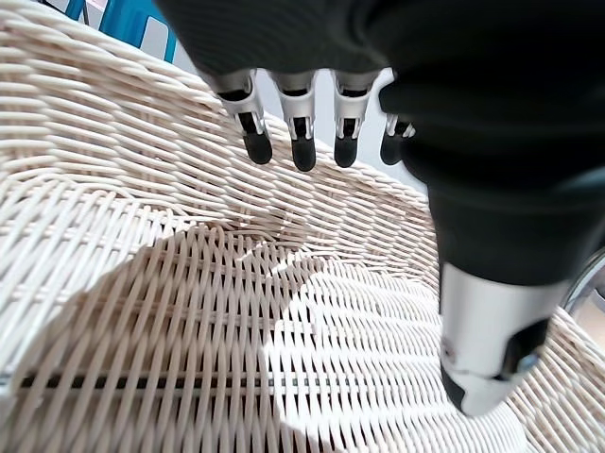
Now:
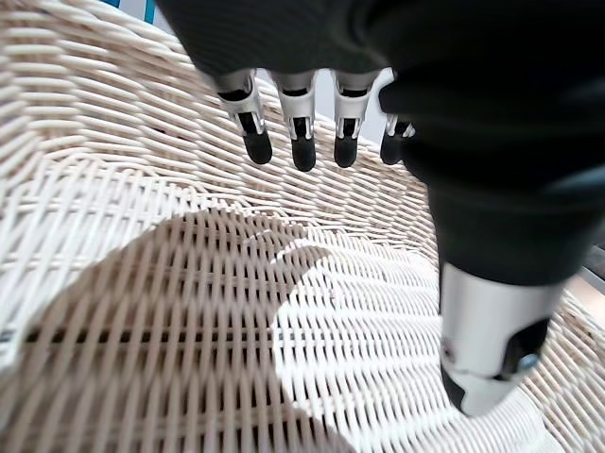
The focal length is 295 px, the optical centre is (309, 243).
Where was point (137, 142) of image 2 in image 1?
[111, 163]
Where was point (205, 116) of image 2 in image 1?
[184, 137]
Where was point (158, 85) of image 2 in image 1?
[134, 105]
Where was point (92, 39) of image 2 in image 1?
[63, 58]
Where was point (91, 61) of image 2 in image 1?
[63, 81]
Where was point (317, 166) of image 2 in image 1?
[307, 188]
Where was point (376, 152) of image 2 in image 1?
[370, 175]
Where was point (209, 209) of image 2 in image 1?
[186, 232]
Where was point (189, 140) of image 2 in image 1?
[167, 161]
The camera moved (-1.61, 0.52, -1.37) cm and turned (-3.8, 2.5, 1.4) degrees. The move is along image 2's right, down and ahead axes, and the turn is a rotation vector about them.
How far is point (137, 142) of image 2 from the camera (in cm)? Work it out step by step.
Match in image 1: (111, 163)
Lens distortion: small
With the camera's turn undone = (111, 163) rotated by (3.8, -2.5, -1.4) degrees = (85, 144)
Disparity in x = 85 − 137 = -52 px
Pixels from centre = 85 − 309 = -224 px
Depth = (focal length × move right − pixels from centre × move ahead) / disparity = (295 × (-1.61) − (-224) × (-1.37)) / (-52) = (-474.95 − 306.88) / (-52) = -781.83 / (-52) = 15.0 cm
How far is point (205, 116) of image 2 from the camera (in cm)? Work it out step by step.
Match in image 1: (184, 137)
Lens distortion: small
With the camera's turn undone = (184, 137) rotated by (3.8, -2.5, -1.4) degrees = (162, 115)
Disparity in x = 162 − 205 = -43 px
Pixels from centre = 162 − 309 = -147 px
Depth = (focal length × move right − pixels from centre × move ahead) / disparity = (295 × (-1.61) − (-147) × (-1.37)) / (-43) = (-474.95 − 201.39) / (-43) = -676.34 / (-43) = 15.7 cm
